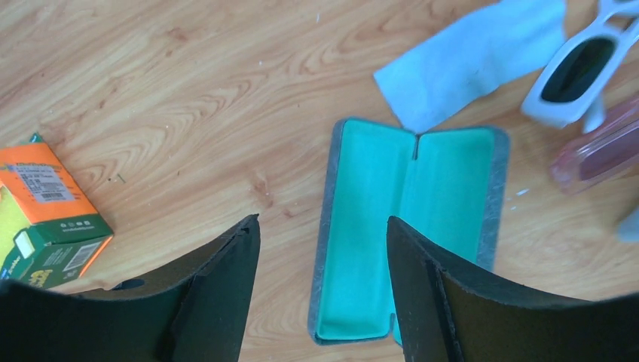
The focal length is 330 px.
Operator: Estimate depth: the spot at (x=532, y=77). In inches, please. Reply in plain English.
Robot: Its depth is about 9.4 in.
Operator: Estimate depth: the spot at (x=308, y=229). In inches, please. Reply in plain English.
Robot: Its depth is about 11.2 in.
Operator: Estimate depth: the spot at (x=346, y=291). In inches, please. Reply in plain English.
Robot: Its depth is about 9.1 in.
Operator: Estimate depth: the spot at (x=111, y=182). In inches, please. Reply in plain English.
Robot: Its depth is about 13.4 in.
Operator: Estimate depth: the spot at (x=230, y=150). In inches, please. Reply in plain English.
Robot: Its depth is about 12.0 in.
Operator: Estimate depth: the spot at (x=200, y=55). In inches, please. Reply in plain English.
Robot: Its depth is about 12.4 in.
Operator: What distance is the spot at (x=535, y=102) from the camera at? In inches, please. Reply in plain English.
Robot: Roughly 9.1 in from the viewpoint.
